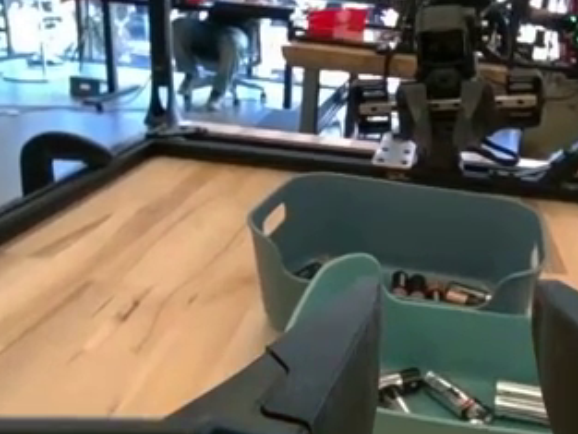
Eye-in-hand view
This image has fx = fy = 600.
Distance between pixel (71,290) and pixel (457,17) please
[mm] 387mm
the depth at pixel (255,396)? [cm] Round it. 7cm
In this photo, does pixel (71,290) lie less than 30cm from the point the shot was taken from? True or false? False
